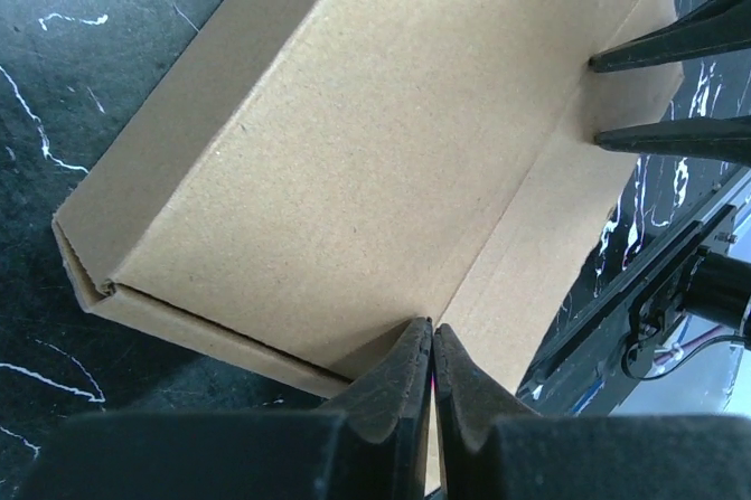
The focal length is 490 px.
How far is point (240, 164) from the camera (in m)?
0.094
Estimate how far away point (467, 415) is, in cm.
7.7
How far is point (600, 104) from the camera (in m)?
0.177
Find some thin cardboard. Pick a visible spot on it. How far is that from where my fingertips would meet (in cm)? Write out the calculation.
Where the fingertips would meet: at (430, 330), depth ≈ 14.9 cm
Thin cardboard: at (353, 181), depth ≈ 11.3 cm
Ahead = object depth - fingertip depth = 11.3 - 14.9 = -3.6 cm
Right of the fingertips ≈ -1.7 cm
Down from the fingertips ≈ -3.9 cm
Distance = sqrt(ahead^2 + right^2 + down^2) = sqrt((-3.6)^2 + (-1.7)^2 + (-3.9)^2) = 5.6 cm
